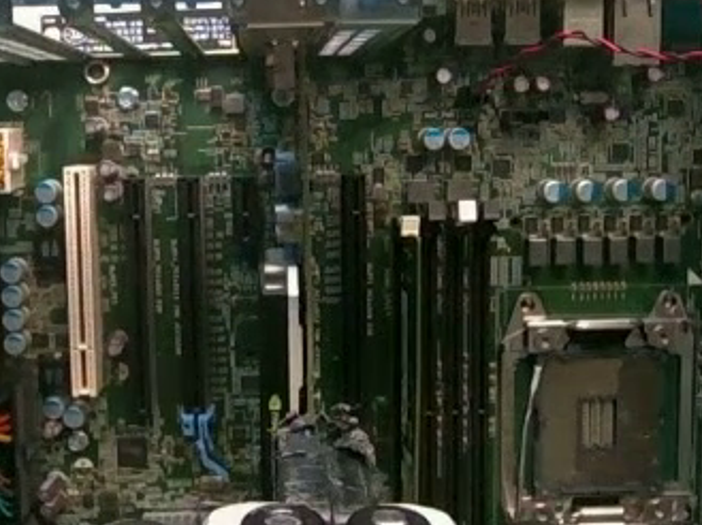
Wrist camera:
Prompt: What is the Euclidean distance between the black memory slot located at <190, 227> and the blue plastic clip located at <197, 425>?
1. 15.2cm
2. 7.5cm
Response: 2.

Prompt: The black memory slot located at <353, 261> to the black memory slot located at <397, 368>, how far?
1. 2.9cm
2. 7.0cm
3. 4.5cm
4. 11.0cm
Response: 3.

